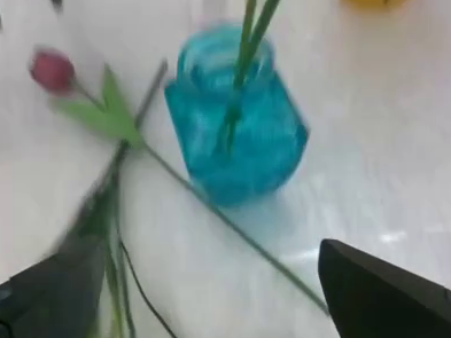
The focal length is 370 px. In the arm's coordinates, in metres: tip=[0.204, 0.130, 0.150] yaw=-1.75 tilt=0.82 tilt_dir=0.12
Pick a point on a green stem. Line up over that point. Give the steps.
Green stem: pixel (173, 173)
Spot straight below the gripper: (266, 304)
Offset right in the image ≈ -0.064 m
Offset up in the image ≈ 0.102 m
Image right, in the arm's axes = (cos(yaw), sin(yaw)) = (cos(-1.75), sin(-1.75)) = (-0.178, -0.984)
Image up, in the arm's axes = (-sin(yaw), cos(yaw)) = (0.984, -0.178)
Move = offset right × image right + offset up × image up = -0.064 × (-0.178, -0.984) + 0.102 × (0.984, -0.178) = (0.112, 0.045) m
Target = tip + move = (0.204, 0.130) + (0.112, 0.045) = (0.316, 0.175) m
Distance to move = √(0.112² + 0.045²) = 0.121 m
Already lined up (within 0.02 m)? 0.121 ≥ 0.02, so no
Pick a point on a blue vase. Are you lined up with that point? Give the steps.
Blue vase: pixel (240, 171)
Spot straight below the gripper: (266, 304)
Offset right in the image ≈ -0.002 m
Offset up in the image ≈ 0.061 m
Image right, in the arm's axes = (cos(yaw), sin(yaw)) = (cos(-1.75), sin(-1.75)) = (-0.178, -0.984)
Image up, in the arm's axes = (-sin(yaw), cos(yaw)) = (0.984, -0.178)
Move = offset right × image right + offset up × image up = -0.002 × (-0.178, -0.984) + 0.061 × (0.984, -0.178) = (0.060, -0.009) m
Target = tip + move = (0.204, 0.130) + (0.060, -0.009) = (0.264, 0.121) m
Distance to move = √(0.060² + (-0.009)²) = 0.061 m
Lined up (within 0.02 m)? 0.061 ≥ 0.02, so no
